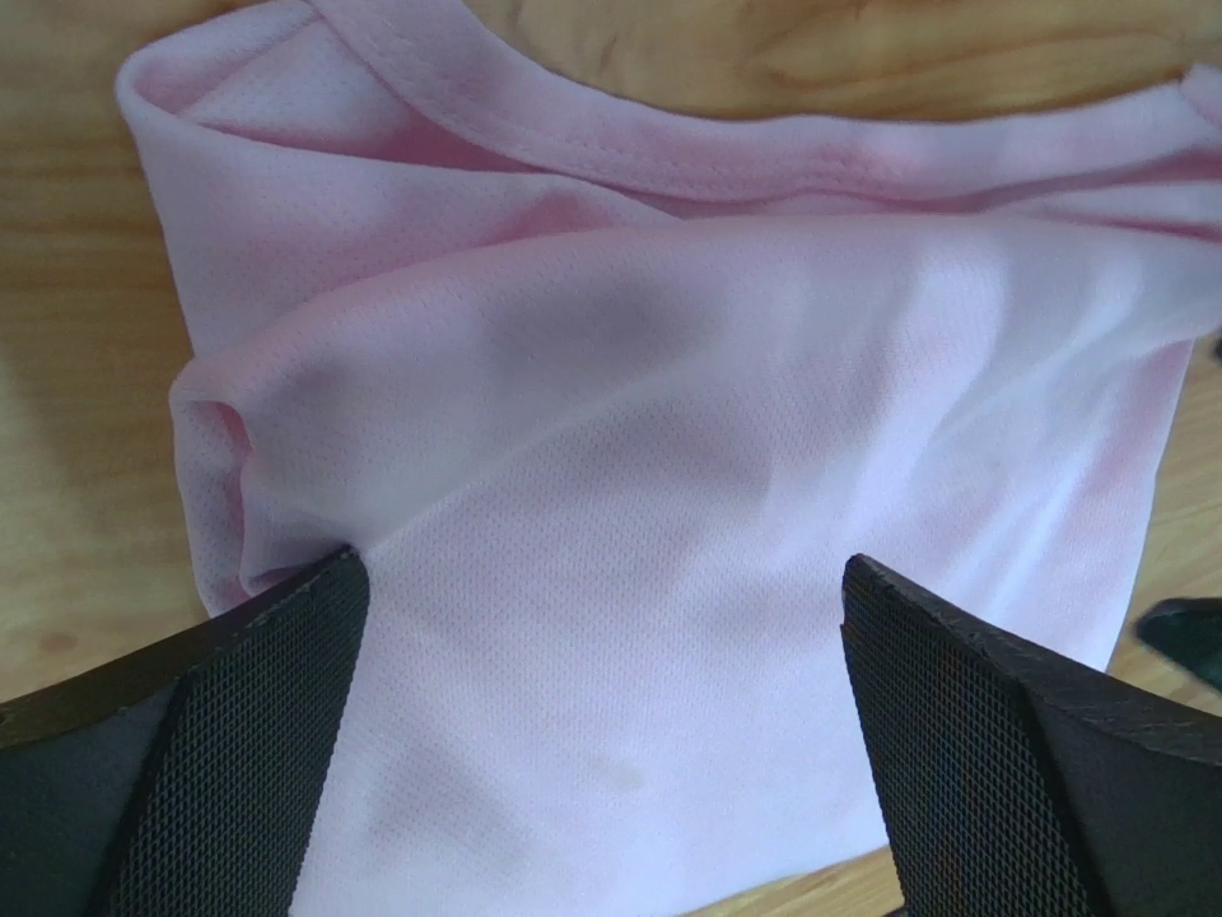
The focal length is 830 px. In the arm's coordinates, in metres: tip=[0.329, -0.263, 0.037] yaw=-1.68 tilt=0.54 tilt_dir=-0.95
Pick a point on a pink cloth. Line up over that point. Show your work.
Pink cloth: at (637, 358)
Where the gripper would land: (578, 538)
Offset right in the image ≈ 0.008 m
Offset up in the image ≈ 0.037 m
Image right, in the arm's axes = (cos(yaw), sin(yaw)) = (cos(-1.68), sin(-1.68)) = (-0.109, -0.994)
Image up, in the arm's axes = (-sin(yaw), cos(yaw)) = (0.994, -0.109)
Move = offset right · image right + offset up · image up = 0.008 · (-0.109, -0.994) + 0.037 · (0.994, -0.109) = (0.036, -0.012) m
Target = tip + move = (0.329, -0.263) + (0.036, -0.012) = (0.365, -0.275) m
Length of the move = √(0.036² + (-0.012)²) = 0.038 m
Lined up already (within 0.02 m)? 0.038 ≥ 0.02, so no
